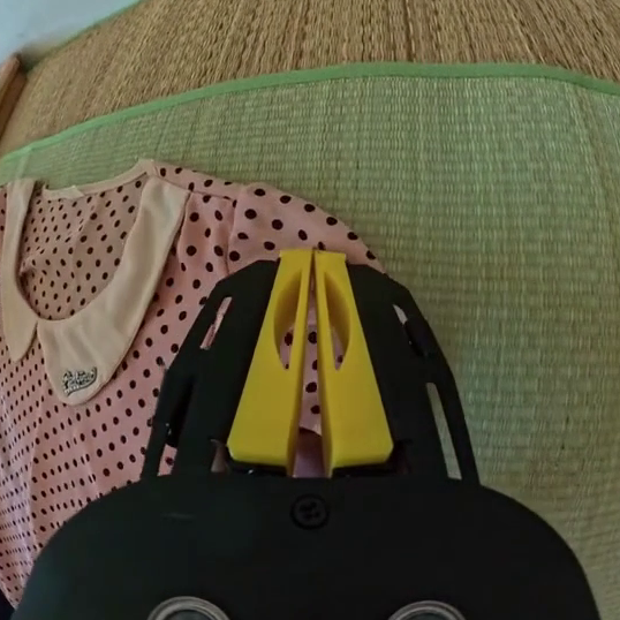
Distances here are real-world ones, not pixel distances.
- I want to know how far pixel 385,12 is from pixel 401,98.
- It comes to 10.4 cm.
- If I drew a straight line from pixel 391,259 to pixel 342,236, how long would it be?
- My estimate is 2.9 cm.
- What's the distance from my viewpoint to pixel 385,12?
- The camera is 18.4 cm from pixel 385,12.
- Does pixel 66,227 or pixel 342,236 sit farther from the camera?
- Pixel 66,227 is further away.
